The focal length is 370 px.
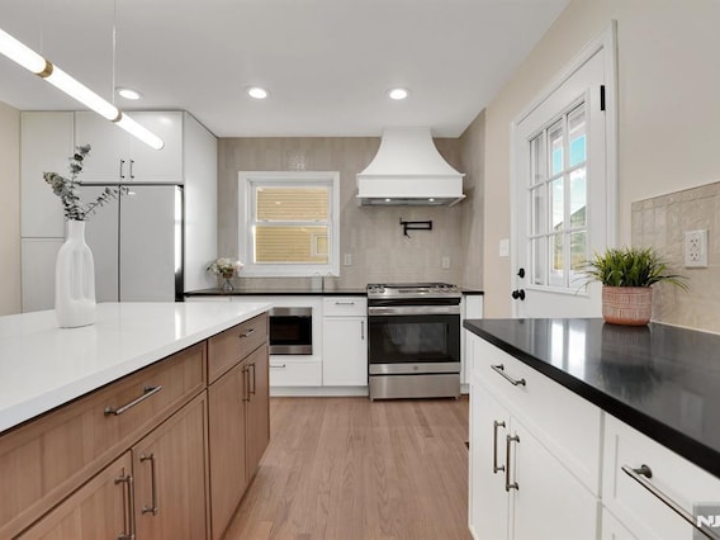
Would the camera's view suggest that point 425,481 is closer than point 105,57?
Yes

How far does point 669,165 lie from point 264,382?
80.6 inches

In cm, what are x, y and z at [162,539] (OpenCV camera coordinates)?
(-54, 73, 102)

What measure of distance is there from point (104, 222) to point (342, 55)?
2.39 metres

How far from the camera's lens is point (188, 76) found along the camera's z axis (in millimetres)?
2616

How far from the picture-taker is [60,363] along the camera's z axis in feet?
2.75

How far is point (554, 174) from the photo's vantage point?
6.72ft

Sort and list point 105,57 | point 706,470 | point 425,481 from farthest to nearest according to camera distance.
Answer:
point 105,57, point 425,481, point 706,470

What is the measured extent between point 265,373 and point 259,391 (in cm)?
15

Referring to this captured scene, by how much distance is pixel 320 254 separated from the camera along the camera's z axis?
3942 millimetres

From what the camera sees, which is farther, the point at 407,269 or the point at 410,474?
the point at 407,269

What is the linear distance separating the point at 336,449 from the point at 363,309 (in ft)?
4.00

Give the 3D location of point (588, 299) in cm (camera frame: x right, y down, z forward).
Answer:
(107, 14, 171)

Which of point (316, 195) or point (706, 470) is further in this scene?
point (316, 195)

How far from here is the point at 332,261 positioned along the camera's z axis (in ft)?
12.7

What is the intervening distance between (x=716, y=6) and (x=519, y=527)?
5.26 feet

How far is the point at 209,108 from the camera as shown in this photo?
313 centimetres

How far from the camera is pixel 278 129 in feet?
11.8

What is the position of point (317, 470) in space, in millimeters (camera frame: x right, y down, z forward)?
(-234, 1116, 2060)

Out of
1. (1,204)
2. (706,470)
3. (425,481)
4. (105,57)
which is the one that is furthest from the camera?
(1,204)

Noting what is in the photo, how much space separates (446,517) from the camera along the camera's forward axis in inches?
65.3

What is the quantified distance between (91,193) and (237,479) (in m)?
2.81

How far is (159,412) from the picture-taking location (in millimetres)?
1029
